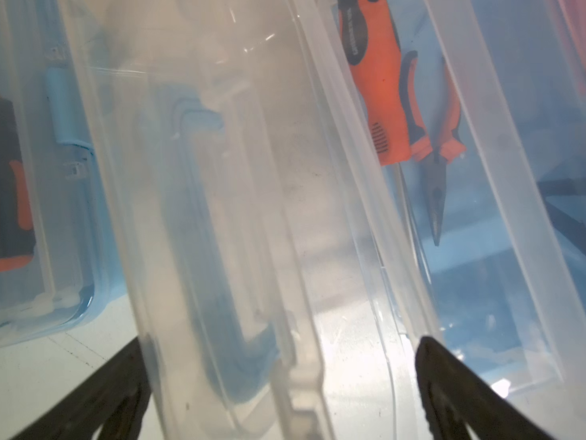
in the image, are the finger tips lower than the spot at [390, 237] Yes.
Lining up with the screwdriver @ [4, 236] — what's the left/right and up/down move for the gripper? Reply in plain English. Roughly 156 millimeters left and 4 millimeters up.
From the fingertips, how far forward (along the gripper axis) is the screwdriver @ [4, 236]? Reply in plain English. 61 millimeters ahead.
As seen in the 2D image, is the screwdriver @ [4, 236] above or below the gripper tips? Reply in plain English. The screwdriver @ [4, 236] appears above the gripper tips in the 2D image.
